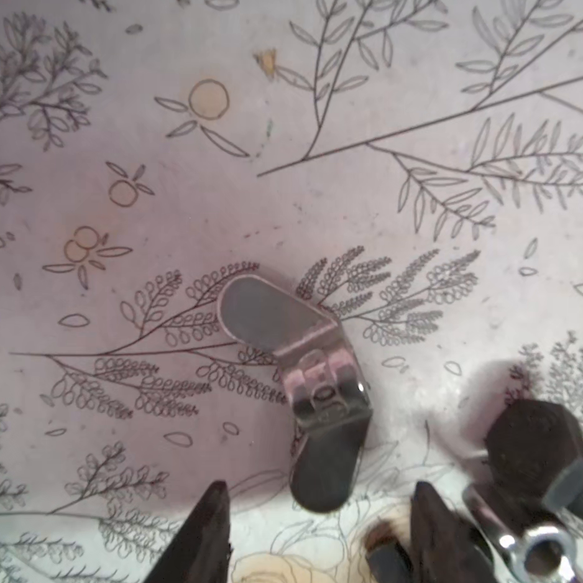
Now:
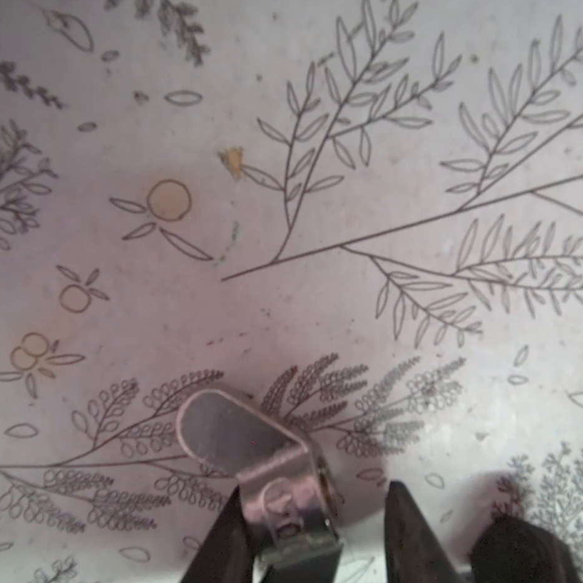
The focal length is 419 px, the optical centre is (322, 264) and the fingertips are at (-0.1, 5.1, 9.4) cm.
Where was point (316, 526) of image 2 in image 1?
[349, 392]
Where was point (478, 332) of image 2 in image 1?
[491, 226]
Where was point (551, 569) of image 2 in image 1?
[562, 429]
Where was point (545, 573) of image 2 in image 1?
[556, 434]
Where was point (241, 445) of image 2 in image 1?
[278, 323]
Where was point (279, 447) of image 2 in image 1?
[313, 324]
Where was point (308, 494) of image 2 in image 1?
[341, 363]
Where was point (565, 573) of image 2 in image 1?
[575, 432]
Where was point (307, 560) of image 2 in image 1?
[340, 427]
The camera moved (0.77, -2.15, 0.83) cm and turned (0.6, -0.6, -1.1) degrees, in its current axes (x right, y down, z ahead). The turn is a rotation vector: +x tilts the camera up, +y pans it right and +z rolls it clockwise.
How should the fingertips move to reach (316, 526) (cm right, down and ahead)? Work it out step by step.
Match in image 1: (349, 392)
Lens distortion: small
Without the rotation = (349, 392) rotated by (-0.6, 0.6, 1.1) degrees = (351, 397)
Shift in y = 397 - 526 = -129 px
Pixels from centre = 397 - 264 = 133 px
Depth = (focal length * move down - pixels from centre * move ahead) / shift = (419 * (-2.15) - 133 * 0.83) / (-129) = (-900.85 - 110.39) / (-129) = -1011.24 / (-129) = 7.8 cm
Right of the camera: about -0.1 cm
Down from the camera: about 4.6 cm
From the fingertips = (right, down, depth) - fingertips = (-0.1, 4.6, 7.8) - (-0.1, 5.1, 9.4) = (0.0, -0.5, -1.6) cm
Between the fingers? maybe
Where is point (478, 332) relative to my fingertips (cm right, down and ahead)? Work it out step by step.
Match in image 1: (491, 226)
Lens distortion: small
Without the rotation = (491, 226) rotated by (-0.6, 0.6, 1.1) degrees = (497, 234)
Shift in y = 234 - 332 = -98 px
Pixels from centre = 234 - 264 = -30 px
Depth = (focal length * move down - pixels from centre * move ahead) / shift = (419 * (-2.15) - (-30) * 0.83) / (-98) = (-900.85 - (-24.9)) / (-98) = -875.95 / (-98) = 8.9 cm
Right of the camera = (x - centre x) * depth / focal length = (478 - 322) * 8.9 / 419 = 3.3 cm
Down from the camera = (y - centre y) * depth / focal length = (332 - 264) * 8.9 / 419 = 1.4 cm
From the fingertips = (right, down, depth) - fingertips = (3.3, 1.4, 8.9) - (-0.1, 5.1, 9.4) = (3.4, -3.7, -0.5) cm
Between the fingers? no
